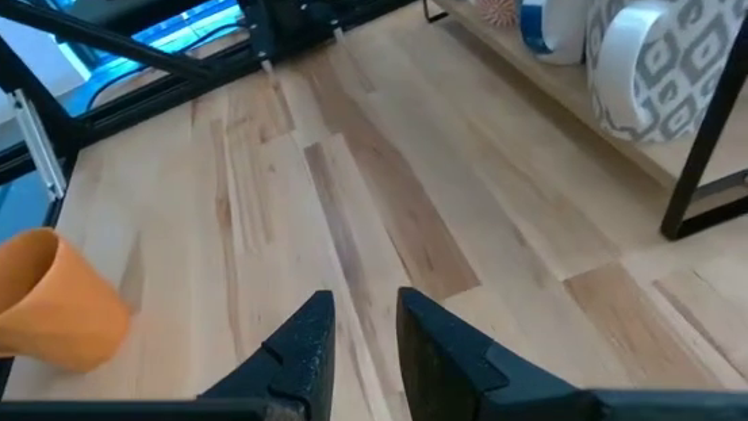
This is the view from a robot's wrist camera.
[request] Tap the yellow-orange mug near (34, 301) on its side nearest the grey-patterned white mug near (662, 30). Does it scoot left or right as the camera sees it?
[reply] Left.
[request] If the yellow-orange mug near (34, 301) were shoved straight toward the grey-patterned white mug near (662, 30), which way would it slide in the camera's view, left or right?
[reply] Right.
